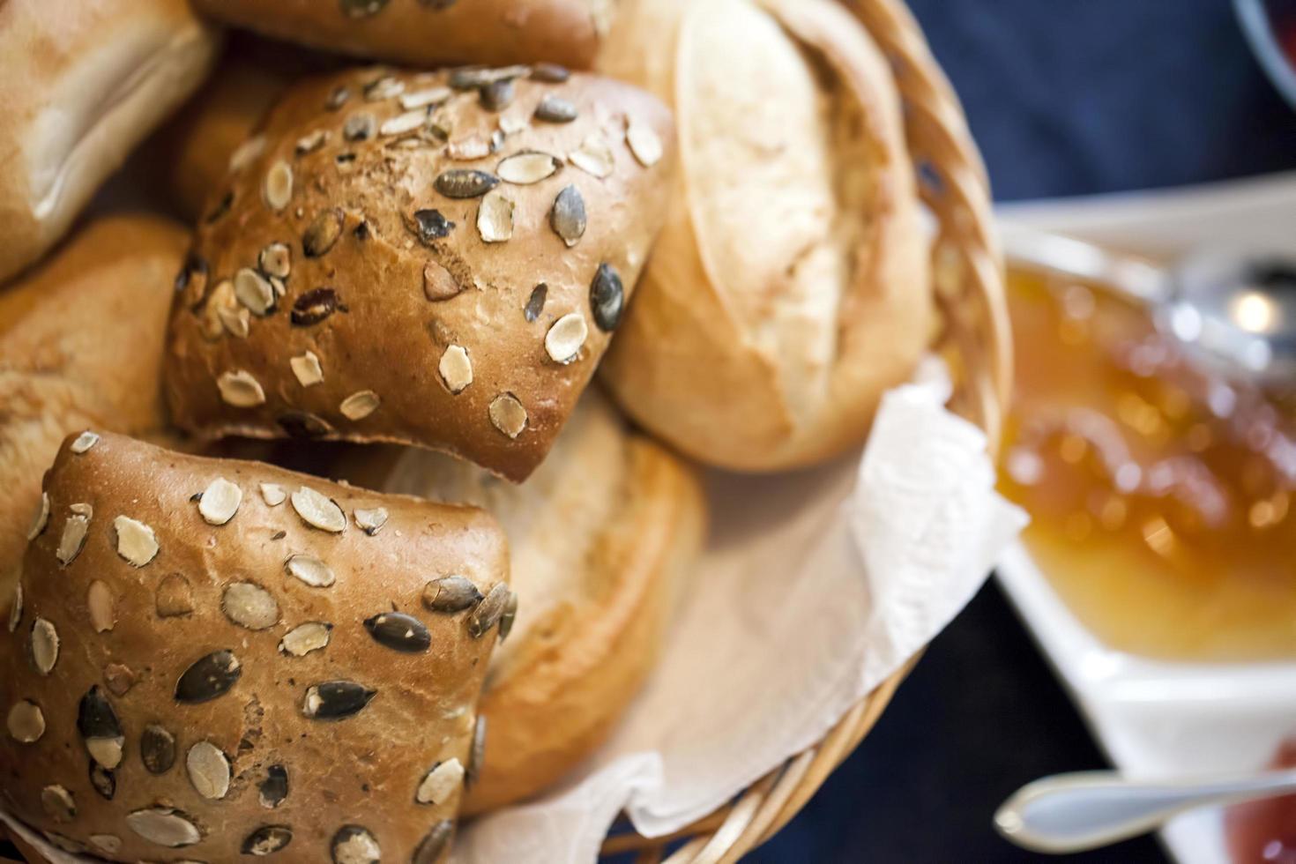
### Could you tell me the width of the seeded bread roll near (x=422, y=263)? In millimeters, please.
Around 74 mm

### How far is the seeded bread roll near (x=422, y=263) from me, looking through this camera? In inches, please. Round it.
Around 10 in

